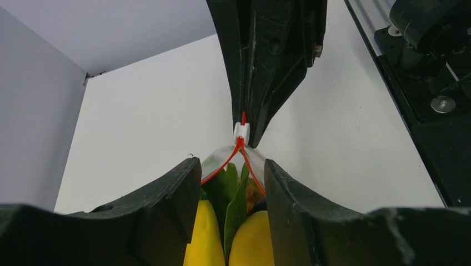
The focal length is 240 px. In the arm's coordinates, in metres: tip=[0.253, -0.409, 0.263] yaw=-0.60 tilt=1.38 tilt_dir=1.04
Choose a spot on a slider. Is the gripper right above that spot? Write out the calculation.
Slider: pixel (241, 132)
Going straight down, the gripper lands at: (291, 220)
Offset right in the image ~ 0.003 m
Offset up in the image ~ 0.027 m
Image right, in the arm's axes = (cos(yaw), sin(yaw)) = (cos(-0.60), sin(-0.60)) = (0.825, -0.565)
Image up, in the arm's axes = (-sin(yaw), cos(yaw)) = (0.565, 0.825)
Move = offset right * image right + offset up * image up = 0.003 * (0.825, -0.565) + 0.027 * (0.565, 0.825) = (0.018, 0.021) m
Goal = tip + move = (0.253, -0.409) + (0.018, 0.021) = (0.271, -0.388) m
Length of the move = sqrt(0.018**2 + 0.021**2) = 0.028 m
Lined up (within 0.02 m)? 0.028 >= 0.02, so no
